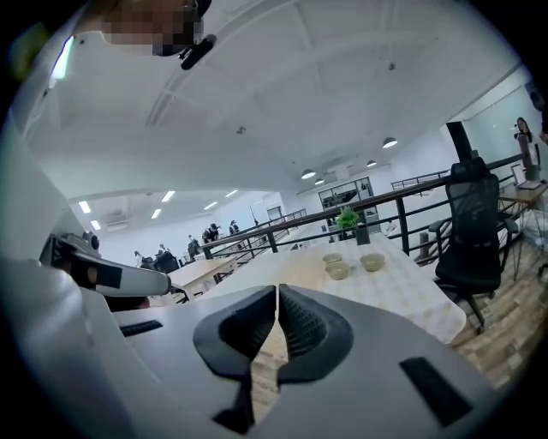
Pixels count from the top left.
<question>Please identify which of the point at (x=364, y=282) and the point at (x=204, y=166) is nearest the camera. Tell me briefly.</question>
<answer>That would be the point at (x=364, y=282).</answer>
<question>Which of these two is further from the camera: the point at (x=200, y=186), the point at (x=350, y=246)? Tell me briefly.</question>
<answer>It's the point at (x=200, y=186).</answer>
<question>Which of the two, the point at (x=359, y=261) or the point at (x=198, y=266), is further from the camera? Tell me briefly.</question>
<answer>Farther: the point at (x=198, y=266)</answer>
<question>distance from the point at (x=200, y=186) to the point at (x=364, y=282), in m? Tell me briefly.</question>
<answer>Roughly 3.027 m in a straight line.</answer>
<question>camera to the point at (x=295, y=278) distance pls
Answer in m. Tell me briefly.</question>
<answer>Maybe 0.687 m.</answer>
